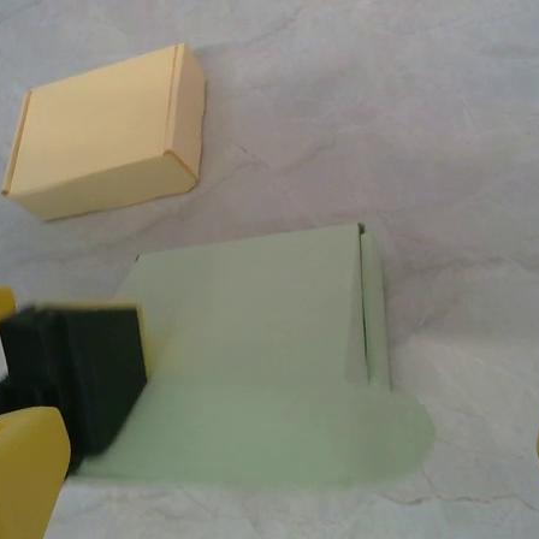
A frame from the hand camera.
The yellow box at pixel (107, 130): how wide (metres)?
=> 0.160 metres wide.
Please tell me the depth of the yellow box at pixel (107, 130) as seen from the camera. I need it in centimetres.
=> Around 34.9 centimetres.
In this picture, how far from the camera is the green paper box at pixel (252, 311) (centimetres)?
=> That's 23.0 centimetres.
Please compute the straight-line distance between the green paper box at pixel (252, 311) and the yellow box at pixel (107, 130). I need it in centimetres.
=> approx 20.6 centimetres
